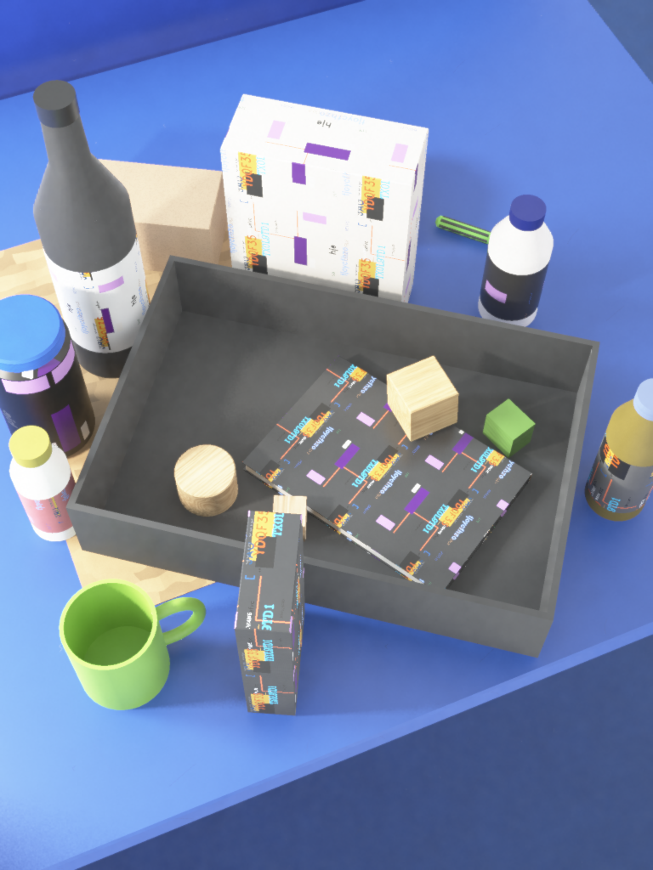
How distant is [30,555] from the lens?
1007mm

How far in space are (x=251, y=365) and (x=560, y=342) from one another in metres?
0.275

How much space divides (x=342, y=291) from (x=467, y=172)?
10.22 inches

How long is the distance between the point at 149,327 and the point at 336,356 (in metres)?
0.174

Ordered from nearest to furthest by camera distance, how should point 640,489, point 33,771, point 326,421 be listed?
point 33,771 → point 640,489 → point 326,421

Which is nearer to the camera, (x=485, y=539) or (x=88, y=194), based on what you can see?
(x=88, y=194)

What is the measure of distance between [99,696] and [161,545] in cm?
12.4

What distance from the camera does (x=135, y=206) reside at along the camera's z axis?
1112 mm

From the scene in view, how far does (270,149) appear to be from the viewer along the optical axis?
0.968 meters

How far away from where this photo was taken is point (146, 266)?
3.793 ft

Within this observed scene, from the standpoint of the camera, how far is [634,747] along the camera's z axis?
1.870 m

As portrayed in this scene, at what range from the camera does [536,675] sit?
3.161 ft

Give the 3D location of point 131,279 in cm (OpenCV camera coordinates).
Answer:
(-16.1, -12.8, 100.4)

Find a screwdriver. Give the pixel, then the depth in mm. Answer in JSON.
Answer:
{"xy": [463, 229], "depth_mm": 1177}

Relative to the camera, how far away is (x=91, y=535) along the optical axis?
978 mm

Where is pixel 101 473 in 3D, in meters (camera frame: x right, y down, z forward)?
(-0.184, 0.032, 0.997)

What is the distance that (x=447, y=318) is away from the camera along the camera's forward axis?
1043mm

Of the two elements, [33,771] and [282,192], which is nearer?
[33,771]
